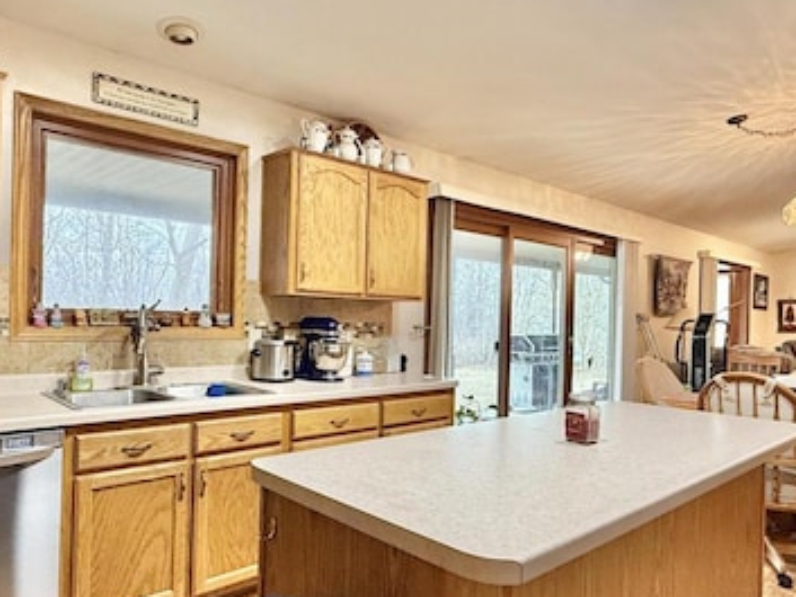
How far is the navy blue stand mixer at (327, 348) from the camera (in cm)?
320.9
